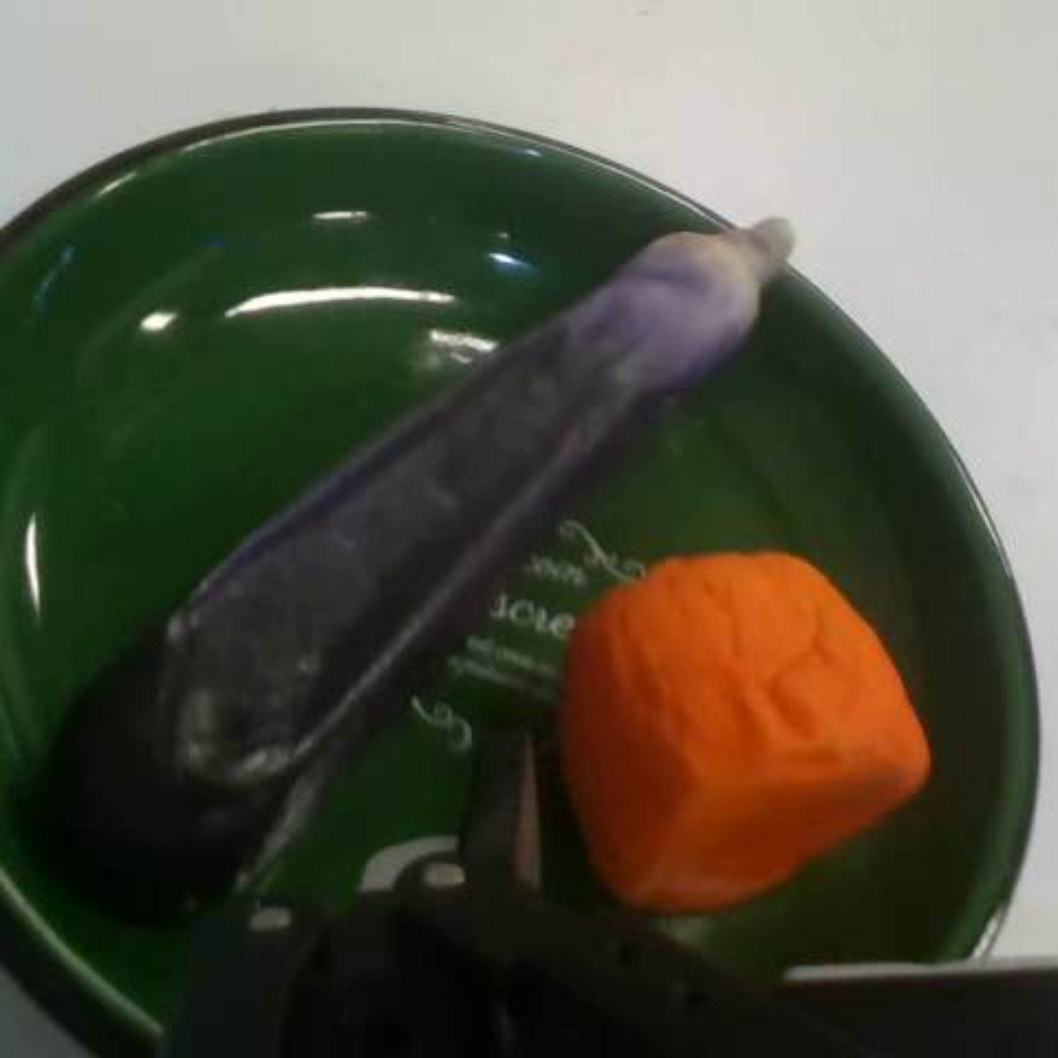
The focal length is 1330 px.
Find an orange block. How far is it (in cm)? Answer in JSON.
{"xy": [739, 728], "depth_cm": 22.0}
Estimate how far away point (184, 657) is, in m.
0.212
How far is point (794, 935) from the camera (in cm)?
25.7
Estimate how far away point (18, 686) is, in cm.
22.7
